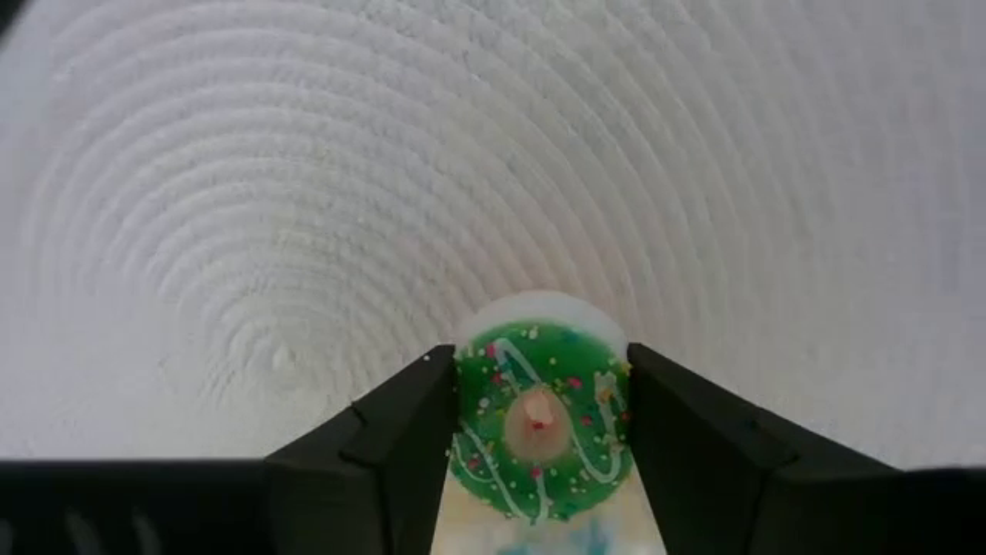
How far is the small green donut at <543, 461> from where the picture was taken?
0.095 m

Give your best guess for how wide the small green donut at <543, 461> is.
0.031 m

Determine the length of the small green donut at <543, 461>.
0.045 m

